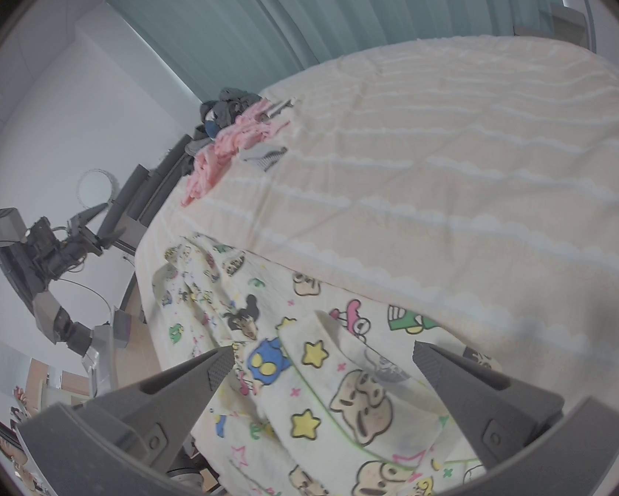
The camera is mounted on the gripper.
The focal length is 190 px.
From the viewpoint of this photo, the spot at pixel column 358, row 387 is 0.11 meters away.
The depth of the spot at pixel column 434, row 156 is 0.19 meters.
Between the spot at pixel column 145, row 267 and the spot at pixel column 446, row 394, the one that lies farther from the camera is the spot at pixel column 145, row 267.
